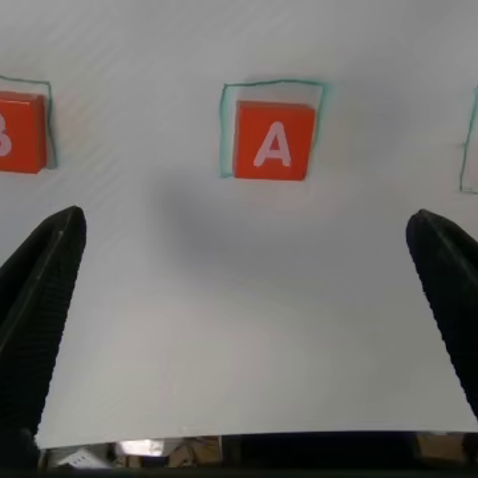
Query: i wonder if the square at [275, 125] is wider than 2.5 inches
1. No
2. Yes
Result: 1
Query: i need the depth for the square at [275, 125]
1. 6.6 inches
2. 13.2 inches
Result: 1
